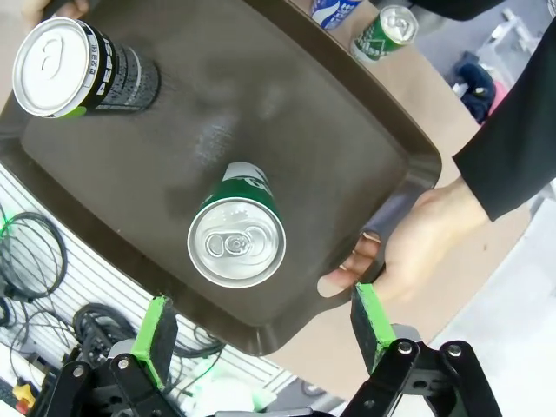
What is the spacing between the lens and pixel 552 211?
4.765ft

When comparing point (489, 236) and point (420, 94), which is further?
point (489, 236)

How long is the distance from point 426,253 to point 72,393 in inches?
9.83

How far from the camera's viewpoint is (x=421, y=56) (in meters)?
0.439

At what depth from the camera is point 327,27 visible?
1.311 ft

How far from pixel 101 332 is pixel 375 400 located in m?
0.759

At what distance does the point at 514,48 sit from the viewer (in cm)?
119.0

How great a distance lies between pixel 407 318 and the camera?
0.574 m

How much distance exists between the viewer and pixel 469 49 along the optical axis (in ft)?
3.944

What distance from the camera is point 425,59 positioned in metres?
0.440

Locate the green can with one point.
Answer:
(236, 239)

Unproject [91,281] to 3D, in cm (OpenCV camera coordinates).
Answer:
(-44.7, 15.9, 65.4)

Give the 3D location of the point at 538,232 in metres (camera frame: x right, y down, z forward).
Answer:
(1.595, 0.103, 1.474)

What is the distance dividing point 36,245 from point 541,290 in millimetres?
2110

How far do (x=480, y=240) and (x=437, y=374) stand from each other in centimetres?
57.3

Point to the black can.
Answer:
(74, 65)

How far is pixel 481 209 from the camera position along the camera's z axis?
8.93 inches

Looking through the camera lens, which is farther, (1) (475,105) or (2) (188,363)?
(1) (475,105)
